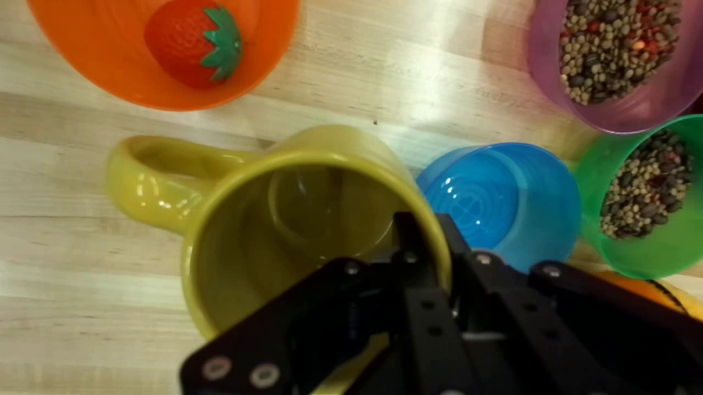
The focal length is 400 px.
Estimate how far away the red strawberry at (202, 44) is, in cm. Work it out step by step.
Real size ≈ 4.6 cm
Edge pixels: (145, 44), (241, 44)
Size in pixels = 241 - 145 = 96 px
Distance = focal length × real size / size in pixels = 400 × 4.6 / 96 = 19.2 cm
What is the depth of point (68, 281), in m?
0.270
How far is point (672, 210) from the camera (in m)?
0.315
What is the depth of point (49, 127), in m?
0.237
